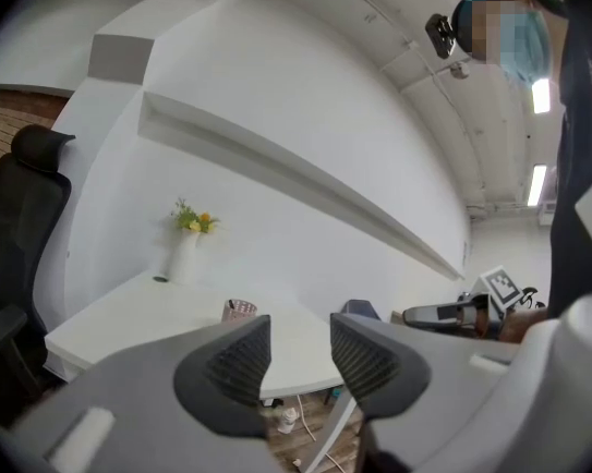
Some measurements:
What's the range from the camera to the spot at pixel (361, 255)?
1153 mm
How far does the camera sit from the spot at pixel (227, 137)?
729 mm
How far into the scene is the spot at pixel (386, 354), counting from the camera?
62 mm
From this vantage point, how far off is the spot at pixel (249, 174)?
799 mm
What distance separates the spot at pixel (330, 367) from the camera?
367 mm
Need depth of the spot at pixel (443, 278) from the camera.
2077 mm
What's the 3D distance the spot at pixel (443, 278) to the spot at pixel (386, 354)?
3153 mm
What is the depth value of the spot at pixel (315, 247)?
978 mm
